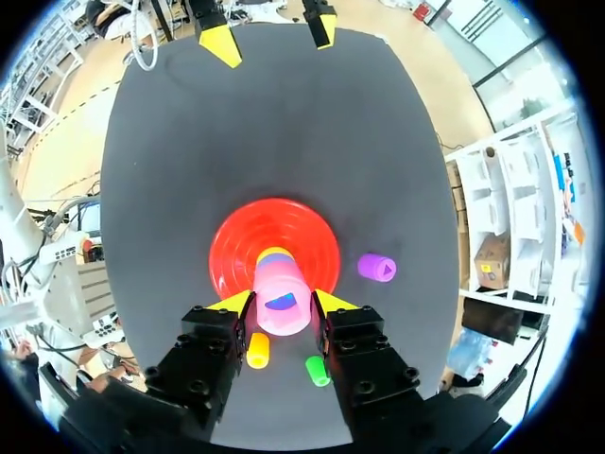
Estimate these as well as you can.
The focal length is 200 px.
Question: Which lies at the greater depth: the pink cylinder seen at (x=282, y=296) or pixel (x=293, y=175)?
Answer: Pixel (x=293, y=175).

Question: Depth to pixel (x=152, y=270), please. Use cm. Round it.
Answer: 24 centimeters.

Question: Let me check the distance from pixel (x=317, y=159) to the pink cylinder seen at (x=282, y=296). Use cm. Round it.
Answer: 23 centimeters.

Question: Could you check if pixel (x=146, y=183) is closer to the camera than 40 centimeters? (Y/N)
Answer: Y.

